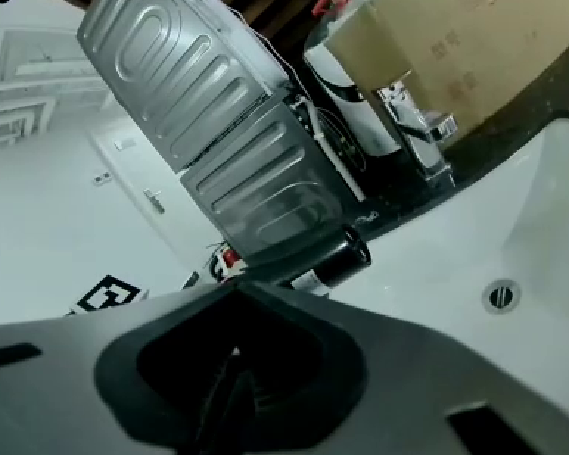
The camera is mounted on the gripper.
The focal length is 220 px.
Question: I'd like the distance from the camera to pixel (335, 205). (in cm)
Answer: 73.9

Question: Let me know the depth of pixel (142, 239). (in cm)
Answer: 204.1

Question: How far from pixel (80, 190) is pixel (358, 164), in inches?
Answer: 93.3

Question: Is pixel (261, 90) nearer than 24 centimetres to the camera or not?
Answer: no

